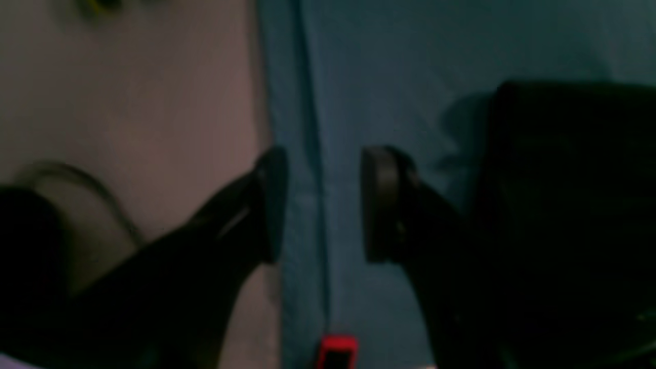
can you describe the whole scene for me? it's a dim, slightly blurry view from a gripper, with its two dark fingers reaching in from the bottom. below them is a blue-teal cloth-like surface with a black item on the right and a small red and black object at the bottom edge. on the left there's a pale floor-like area with a dark rounded shape and a thin curved cord-like thing.
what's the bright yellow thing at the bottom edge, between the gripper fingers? it's actually red, a small red and black object.
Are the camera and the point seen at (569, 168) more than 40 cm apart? No.
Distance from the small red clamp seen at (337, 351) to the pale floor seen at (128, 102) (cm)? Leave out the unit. 22.2
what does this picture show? a dark gripper over a blue-teal surface, with a black fabric-like item on the right, a small red object at the bottom and a pale area on the left.
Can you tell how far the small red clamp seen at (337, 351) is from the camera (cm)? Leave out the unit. 21.3
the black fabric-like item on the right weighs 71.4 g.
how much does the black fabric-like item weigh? 71.4 g
